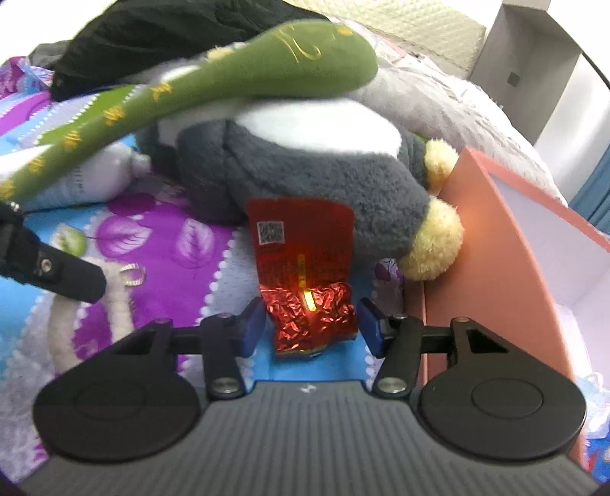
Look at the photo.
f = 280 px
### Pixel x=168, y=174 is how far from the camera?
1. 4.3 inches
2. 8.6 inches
2

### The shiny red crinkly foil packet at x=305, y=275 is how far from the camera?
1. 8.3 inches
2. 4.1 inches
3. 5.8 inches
3

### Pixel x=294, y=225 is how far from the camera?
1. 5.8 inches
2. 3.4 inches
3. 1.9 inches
1

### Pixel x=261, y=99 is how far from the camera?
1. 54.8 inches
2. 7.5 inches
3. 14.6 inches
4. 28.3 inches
2

